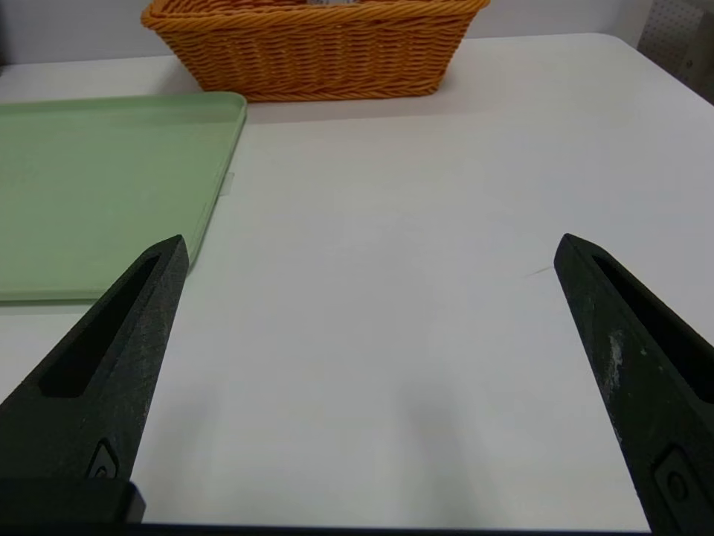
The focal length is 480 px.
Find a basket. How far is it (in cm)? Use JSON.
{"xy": [266, 49], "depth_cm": 41.3}
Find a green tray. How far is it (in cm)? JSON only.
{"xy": [15, 198], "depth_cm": 35.5}
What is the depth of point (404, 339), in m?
0.24
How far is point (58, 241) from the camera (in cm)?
31.3
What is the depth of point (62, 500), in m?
0.06
